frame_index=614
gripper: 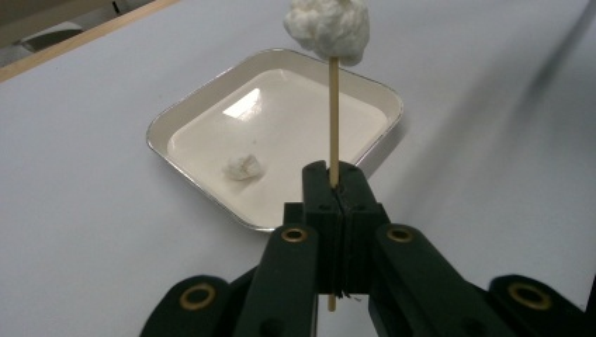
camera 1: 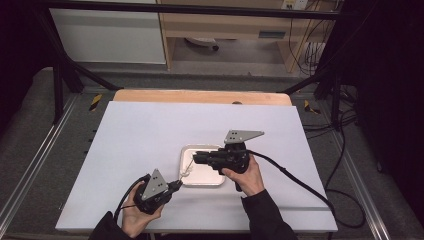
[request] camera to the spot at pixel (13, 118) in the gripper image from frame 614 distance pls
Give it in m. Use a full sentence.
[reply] From the lens, the spot at pixel (13, 118) in the gripper image from frame 614 is about 0.281 meters away.
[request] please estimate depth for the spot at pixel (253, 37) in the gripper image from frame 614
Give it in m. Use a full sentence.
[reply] The camera sees the spot at pixel (253, 37) in the gripper image from frame 614 at a depth of 0.338 meters.
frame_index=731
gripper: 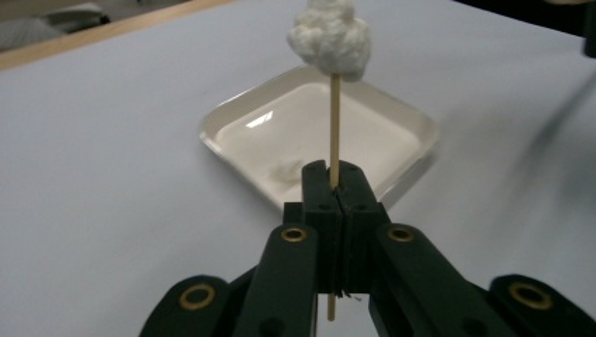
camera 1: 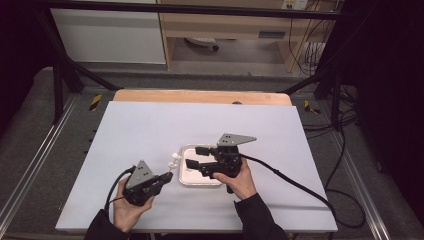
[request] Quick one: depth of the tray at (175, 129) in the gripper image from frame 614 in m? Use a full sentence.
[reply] The range from the camera to the tray at (175, 129) in the gripper image from frame 614 is 0.243 meters.
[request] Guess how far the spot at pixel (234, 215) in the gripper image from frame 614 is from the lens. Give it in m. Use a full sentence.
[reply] The spot at pixel (234, 215) in the gripper image from frame 614 sits 0.175 meters from the camera.
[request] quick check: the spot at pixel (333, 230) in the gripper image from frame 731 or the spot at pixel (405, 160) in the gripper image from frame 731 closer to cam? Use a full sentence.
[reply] Weighing the spot at pixel (333, 230) in the gripper image from frame 731 against the spot at pixel (405, 160) in the gripper image from frame 731 for camera distance, the nearer is the spot at pixel (333, 230) in the gripper image from frame 731.
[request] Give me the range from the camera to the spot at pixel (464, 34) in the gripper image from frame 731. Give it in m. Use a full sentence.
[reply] The range from the camera to the spot at pixel (464, 34) in the gripper image from frame 731 is 0.397 meters.
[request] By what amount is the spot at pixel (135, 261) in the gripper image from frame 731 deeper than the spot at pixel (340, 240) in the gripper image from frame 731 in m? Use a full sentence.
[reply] The depth of the spot at pixel (135, 261) in the gripper image from frame 731 exceeds that of the spot at pixel (340, 240) in the gripper image from frame 731 by 0.100 meters.
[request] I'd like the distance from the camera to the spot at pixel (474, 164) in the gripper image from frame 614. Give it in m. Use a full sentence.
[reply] The camera sees the spot at pixel (474, 164) in the gripper image from frame 614 at a depth of 0.201 meters.
